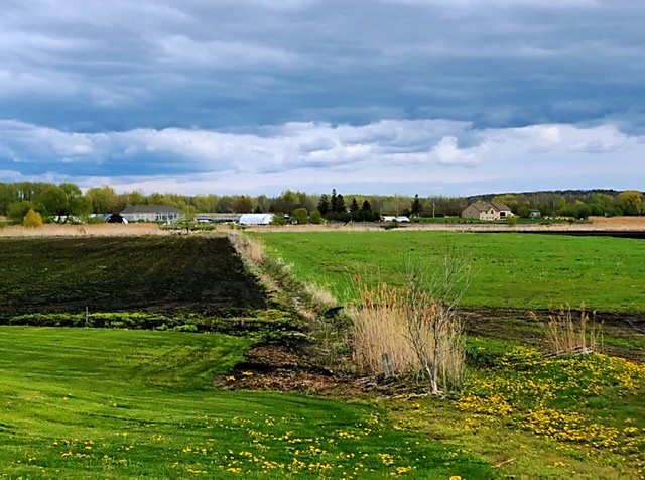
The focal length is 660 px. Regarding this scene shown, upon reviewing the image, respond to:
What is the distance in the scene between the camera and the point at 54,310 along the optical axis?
24406 millimetres

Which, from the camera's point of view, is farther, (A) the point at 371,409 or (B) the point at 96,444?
(A) the point at 371,409

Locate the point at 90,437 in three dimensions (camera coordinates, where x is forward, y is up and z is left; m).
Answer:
(8.60, -2.56, 3.02)

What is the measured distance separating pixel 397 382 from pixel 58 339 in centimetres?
911

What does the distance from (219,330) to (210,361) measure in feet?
15.9

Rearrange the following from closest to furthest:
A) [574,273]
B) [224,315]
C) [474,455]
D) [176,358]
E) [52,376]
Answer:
[474,455]
[52,376]
[176,358]
[224,315]
[574,273]

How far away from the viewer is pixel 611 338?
1866 cm

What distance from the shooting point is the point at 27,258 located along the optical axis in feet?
165

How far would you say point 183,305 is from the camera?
2650 centimetres

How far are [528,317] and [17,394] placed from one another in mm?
16954

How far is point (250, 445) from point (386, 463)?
1.80 meters

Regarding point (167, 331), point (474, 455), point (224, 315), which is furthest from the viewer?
point (224, 315)

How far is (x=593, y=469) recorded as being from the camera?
8.55 meters

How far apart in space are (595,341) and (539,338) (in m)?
1.76

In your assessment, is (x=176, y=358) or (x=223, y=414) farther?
(x=176, y=358)

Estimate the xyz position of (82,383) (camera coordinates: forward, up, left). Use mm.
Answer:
(12539, -2721, 4554)

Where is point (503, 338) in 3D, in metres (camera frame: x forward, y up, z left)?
(18.64, -2.77, -5.10)

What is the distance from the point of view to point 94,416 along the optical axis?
9773mm

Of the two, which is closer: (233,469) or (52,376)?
(233,469)

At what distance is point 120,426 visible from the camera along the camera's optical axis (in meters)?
9.34

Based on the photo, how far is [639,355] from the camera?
1627cm

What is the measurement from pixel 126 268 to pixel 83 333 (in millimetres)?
24564

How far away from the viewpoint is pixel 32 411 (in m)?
9.55
